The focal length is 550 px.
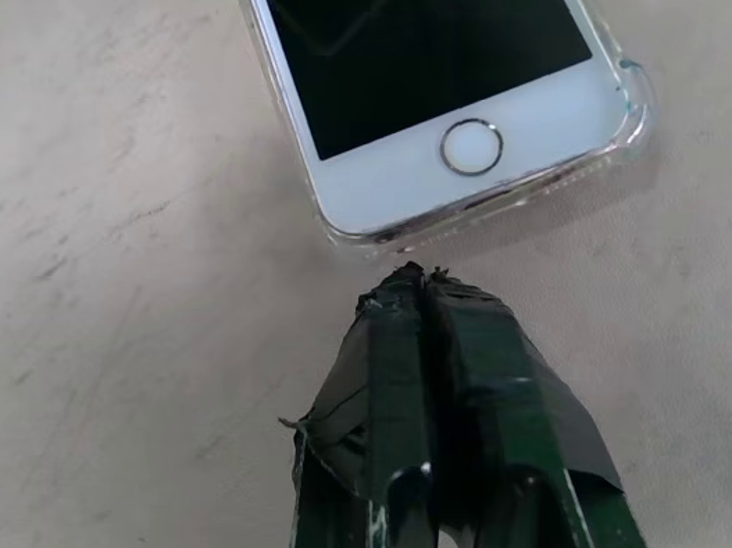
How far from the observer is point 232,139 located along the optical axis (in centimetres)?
11.7

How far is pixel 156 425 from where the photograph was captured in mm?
111

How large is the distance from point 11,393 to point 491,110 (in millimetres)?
115

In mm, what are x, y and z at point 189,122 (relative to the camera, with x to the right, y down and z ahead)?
(-39, -34, 120)

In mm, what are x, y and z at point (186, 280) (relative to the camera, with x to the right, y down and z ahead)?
(-38, 1, 115)

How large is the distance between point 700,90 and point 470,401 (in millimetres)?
83

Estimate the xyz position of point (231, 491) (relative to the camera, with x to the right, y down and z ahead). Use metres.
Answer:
(-0.026, 0.042, 0.106)

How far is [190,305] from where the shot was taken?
0.374ft

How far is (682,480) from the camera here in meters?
0.09

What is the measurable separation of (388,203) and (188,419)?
59mm

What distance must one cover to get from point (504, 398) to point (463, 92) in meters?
0.06

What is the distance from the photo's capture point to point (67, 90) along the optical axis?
126mm

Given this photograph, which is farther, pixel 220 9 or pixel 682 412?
pixel 220 9

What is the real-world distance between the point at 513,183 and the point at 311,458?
6.2cm

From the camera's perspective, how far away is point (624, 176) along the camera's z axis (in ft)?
0.34

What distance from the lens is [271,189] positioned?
11.4 centimetres

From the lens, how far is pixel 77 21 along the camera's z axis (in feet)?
0.42

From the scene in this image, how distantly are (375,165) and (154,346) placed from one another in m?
0.06

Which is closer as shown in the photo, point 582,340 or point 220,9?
point 582,340

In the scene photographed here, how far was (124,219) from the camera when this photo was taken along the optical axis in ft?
0.39

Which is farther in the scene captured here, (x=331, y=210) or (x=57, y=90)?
(x=57, y=90)
